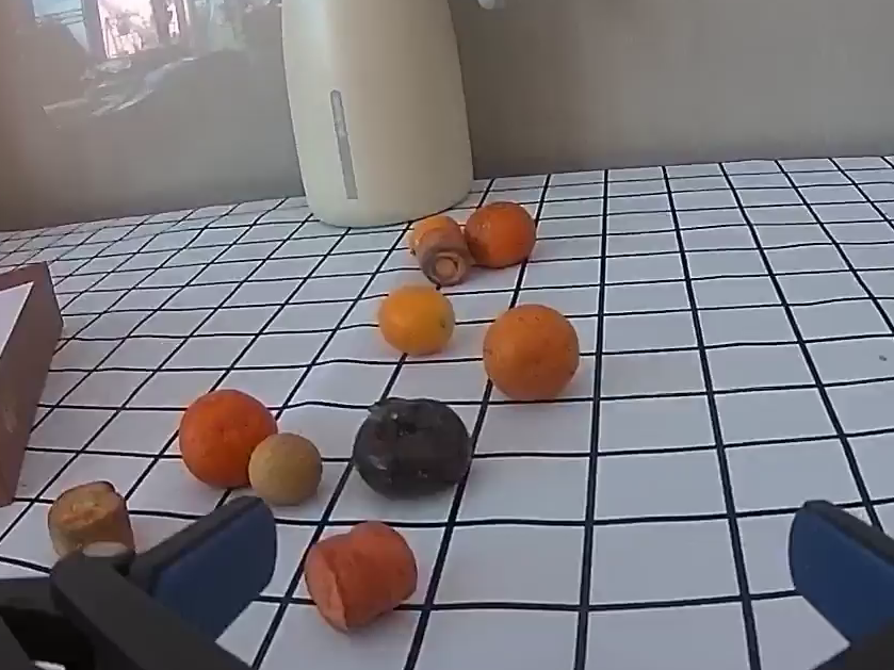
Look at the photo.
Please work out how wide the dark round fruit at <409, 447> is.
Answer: 4.3 cm
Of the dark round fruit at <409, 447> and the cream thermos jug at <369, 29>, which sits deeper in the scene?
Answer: the cream thermos jug
